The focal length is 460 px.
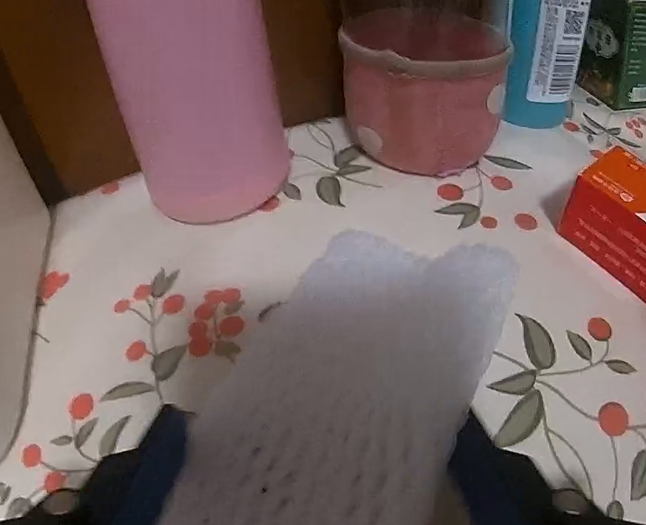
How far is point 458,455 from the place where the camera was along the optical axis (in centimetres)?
9.7

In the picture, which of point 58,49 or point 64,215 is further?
point 64,215

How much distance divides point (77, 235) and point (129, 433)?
0.11 meters

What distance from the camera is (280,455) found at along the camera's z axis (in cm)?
11.0

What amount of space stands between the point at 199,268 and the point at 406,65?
108mm

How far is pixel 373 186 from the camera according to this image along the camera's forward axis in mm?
192

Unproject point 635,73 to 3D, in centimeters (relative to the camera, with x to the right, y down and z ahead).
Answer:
(19.0, -11.9, 21.1)

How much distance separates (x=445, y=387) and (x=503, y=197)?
0.10 metres

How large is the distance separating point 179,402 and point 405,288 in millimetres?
81

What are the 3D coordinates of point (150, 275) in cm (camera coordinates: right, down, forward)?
(-6.7, 0.4, 16.7)

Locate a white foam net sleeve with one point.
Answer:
[339,436]

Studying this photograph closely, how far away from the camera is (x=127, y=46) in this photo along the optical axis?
12.8cm

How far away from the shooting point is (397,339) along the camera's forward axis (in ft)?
0.44

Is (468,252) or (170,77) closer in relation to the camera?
(170,77)

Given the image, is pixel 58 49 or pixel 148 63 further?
pixel 58 49

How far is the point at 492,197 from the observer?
0.18 metres

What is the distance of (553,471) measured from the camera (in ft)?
0.35

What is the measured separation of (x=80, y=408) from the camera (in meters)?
0.13
